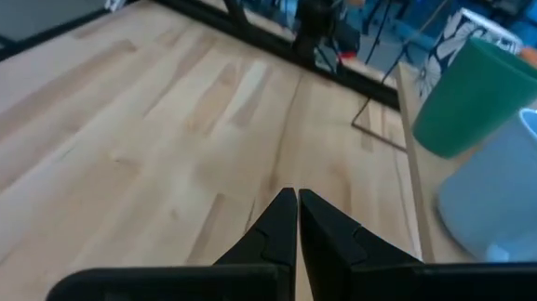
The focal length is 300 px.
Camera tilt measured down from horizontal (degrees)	41°
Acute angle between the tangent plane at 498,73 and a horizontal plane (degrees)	86°
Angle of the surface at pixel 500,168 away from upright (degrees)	4°
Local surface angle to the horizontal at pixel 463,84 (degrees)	79°
